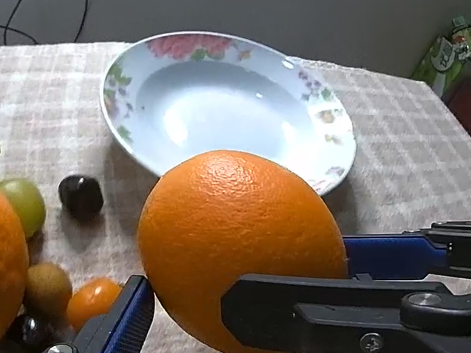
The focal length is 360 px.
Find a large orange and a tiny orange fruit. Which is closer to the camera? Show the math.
Large orange: at (224, 216), depth ~ 9.5 cm
Tiny orange fruit: at (94, 298), depth ~ 13.7 cm
Comparison: 9.5 < 13.7
Closer to the camera: large orange
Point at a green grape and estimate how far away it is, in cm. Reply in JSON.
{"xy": [25, 197], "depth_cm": 15.1}
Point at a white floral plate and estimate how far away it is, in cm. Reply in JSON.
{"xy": [178, 97], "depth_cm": 25.9}
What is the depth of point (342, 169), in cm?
22.1
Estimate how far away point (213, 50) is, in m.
0.28
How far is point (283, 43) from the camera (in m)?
0.69
